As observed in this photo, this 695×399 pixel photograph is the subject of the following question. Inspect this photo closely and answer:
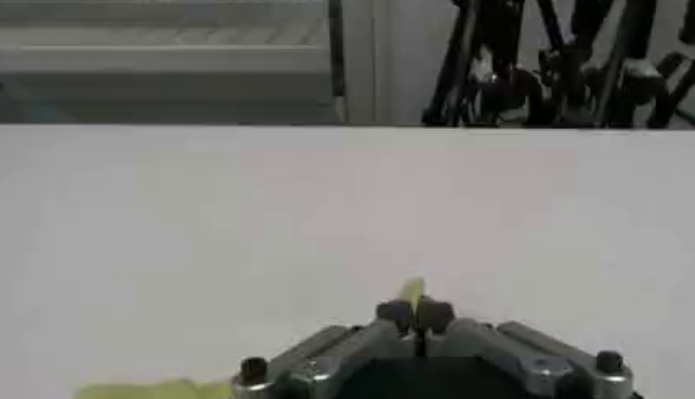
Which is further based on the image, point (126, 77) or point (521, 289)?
point (126, 77)

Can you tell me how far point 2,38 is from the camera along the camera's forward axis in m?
0.955

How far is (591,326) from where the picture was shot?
0.684 ft

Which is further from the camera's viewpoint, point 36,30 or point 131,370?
point 36,30

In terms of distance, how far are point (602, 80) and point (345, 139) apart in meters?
0.696

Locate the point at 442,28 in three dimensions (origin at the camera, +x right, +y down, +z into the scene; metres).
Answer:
(0.229, -0.409, 1.273)

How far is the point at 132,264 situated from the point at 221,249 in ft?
0.132

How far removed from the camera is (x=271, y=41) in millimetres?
871

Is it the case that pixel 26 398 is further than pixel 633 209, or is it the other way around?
pixel 633 209

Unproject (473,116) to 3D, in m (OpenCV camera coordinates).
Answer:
(0.216, -0.141, 0.905)

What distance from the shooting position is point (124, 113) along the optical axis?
1.300 meters

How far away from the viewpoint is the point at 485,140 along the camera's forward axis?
0.365m

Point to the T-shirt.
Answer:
(413, 289)

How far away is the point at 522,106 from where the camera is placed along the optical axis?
877 millimetres

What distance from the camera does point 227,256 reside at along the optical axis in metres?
0.266

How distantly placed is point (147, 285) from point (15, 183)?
0.153 metres

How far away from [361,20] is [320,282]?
3.260ft

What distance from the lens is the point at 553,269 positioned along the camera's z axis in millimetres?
241
